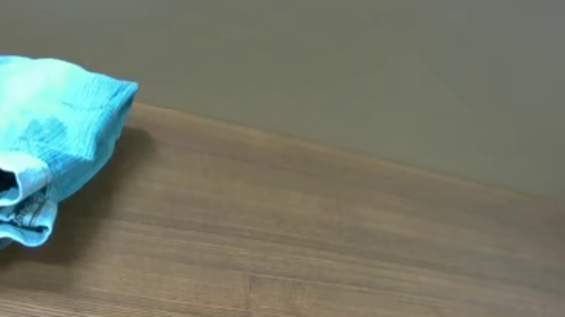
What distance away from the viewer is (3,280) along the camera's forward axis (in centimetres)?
30.5

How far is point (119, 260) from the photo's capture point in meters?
0.351

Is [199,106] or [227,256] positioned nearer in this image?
[227,256]

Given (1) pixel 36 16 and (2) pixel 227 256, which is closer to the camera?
(2) pixel 227 256

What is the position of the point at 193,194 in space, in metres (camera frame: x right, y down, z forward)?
(-0.082, 0.034, 0.456)

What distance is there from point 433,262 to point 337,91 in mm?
240

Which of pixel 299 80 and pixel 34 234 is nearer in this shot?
pixel 34 234

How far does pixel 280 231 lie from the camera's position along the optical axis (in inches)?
17.63

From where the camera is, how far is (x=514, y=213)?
647mm

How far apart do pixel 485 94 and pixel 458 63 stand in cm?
6.0

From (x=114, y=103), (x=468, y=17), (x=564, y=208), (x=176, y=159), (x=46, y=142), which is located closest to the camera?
(x=46, y=142)

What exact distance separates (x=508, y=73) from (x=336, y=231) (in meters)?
0.321

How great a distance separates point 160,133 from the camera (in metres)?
0.544

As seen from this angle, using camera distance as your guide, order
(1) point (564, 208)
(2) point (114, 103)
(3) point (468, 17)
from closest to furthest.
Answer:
(2) point (114, 103), (3) point (468, 17), (1) point (564, 208)

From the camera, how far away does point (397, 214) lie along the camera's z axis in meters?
0.543

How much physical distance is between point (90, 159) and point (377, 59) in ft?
1.194

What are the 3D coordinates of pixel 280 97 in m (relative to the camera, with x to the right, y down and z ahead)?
(-0.002, -0.073, 0.613)

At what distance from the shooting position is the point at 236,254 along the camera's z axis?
399 millimetres

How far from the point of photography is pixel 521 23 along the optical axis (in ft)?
1.946

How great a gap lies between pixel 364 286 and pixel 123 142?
275 mm

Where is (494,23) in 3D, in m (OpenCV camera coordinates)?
(0.245, -0.155, 0.590)

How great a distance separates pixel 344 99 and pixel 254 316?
0.346 meters

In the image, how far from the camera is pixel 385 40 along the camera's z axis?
0.589m
